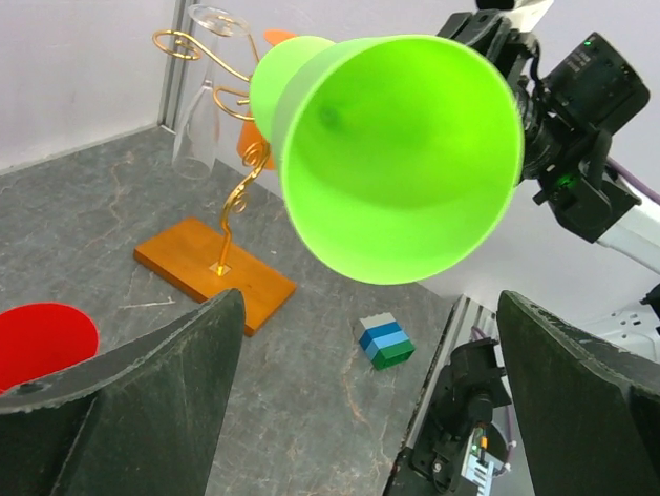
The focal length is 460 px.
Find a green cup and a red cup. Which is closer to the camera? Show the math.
Green cup: at (387, 117), depth ≈ 20.1 cm
Red cup: at (38, 338), depth ≈ 38.7 cm
Comparison: 20.1 < 38.7
Closer: green cup
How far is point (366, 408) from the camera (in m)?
0.631
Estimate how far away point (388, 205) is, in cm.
19.0
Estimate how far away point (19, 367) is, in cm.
38.4
